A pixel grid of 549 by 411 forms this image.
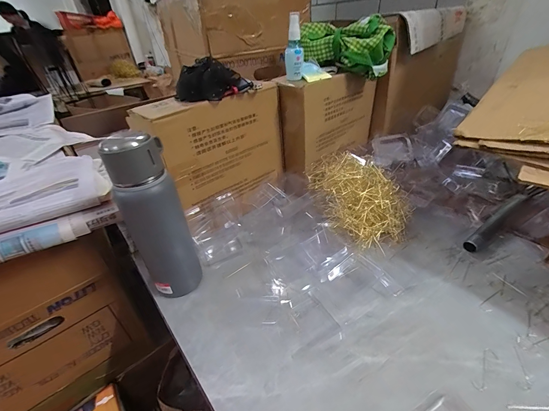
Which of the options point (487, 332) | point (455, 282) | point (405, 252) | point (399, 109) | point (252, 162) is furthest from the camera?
point (399, 109)

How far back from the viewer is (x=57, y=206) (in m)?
0.398

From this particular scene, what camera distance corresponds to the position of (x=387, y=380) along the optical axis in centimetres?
34.3

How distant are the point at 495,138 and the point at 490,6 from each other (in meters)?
0.625

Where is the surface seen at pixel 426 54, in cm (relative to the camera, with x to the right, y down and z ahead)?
(40.8, -40.5, 72.5)

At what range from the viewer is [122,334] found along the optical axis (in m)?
0.651

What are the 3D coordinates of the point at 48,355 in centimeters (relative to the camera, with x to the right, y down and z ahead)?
(-46.1, 30.6, 55.1)

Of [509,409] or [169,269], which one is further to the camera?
[169,269]

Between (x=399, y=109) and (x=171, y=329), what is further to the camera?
(x=399, y=109)

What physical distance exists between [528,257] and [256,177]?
1.806ft

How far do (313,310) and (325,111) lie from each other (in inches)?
16.94

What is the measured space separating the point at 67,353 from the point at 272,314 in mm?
483

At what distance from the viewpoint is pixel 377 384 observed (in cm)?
34.1

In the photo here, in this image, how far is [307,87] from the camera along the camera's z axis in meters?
0.548

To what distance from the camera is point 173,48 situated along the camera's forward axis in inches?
38.65

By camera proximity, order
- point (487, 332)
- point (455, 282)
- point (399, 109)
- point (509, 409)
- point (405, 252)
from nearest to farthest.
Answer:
1. point (509, 409)
2. point (487, 332)
3. point (455, 282)
4. point (405, 252)
5. point (399, 109)

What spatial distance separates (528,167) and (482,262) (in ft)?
0.637

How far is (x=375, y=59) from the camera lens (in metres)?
0.583

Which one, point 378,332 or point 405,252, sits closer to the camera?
point 378,332

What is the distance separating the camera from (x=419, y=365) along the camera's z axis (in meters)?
0.356

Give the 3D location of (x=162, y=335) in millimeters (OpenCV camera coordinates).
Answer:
(-302, 353, 732)

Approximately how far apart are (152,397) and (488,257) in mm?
865

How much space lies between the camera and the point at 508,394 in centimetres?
32.3
